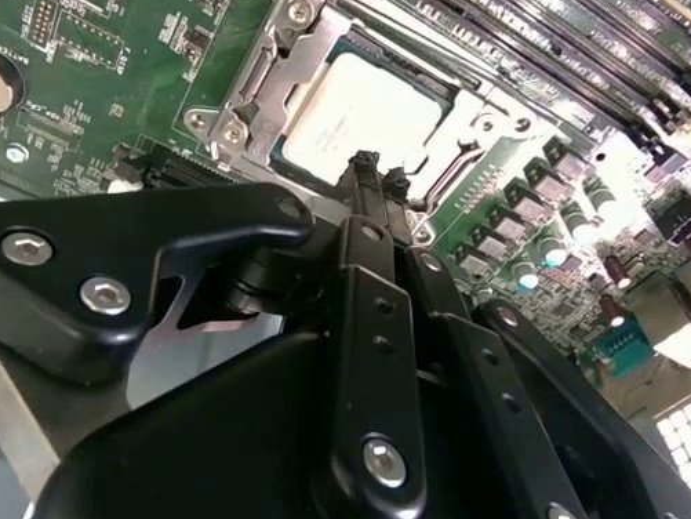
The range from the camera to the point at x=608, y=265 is 0.218 metres.
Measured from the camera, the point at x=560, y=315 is 0.241 metres away.
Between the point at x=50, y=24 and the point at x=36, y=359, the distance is 0.137 metres.
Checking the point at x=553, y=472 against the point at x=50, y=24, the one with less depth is the point at x=553, y=472.
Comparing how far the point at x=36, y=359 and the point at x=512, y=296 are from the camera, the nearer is the point at x=36, y=359.
